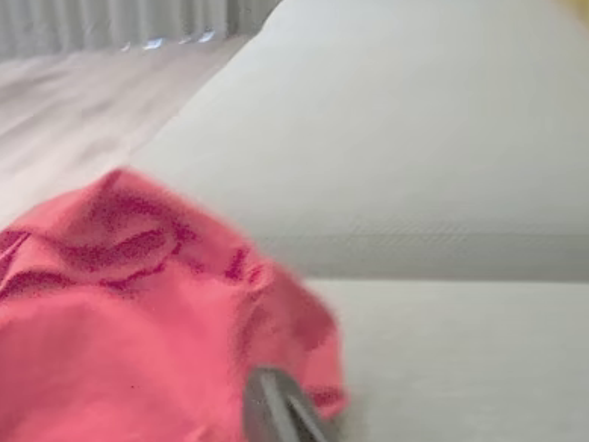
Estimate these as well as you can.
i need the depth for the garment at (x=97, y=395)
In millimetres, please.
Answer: That's 239 millimetres.
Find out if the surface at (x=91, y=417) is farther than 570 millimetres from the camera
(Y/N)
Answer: N
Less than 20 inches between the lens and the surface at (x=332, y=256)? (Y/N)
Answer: N
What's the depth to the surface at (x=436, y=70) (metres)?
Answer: Estimated at 0.972 metres.
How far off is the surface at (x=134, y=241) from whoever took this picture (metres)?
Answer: The camera is 0.277 metres from the surface at (x=134, y=241).
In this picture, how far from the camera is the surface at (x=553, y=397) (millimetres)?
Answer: About 333 millimetres from the camera.
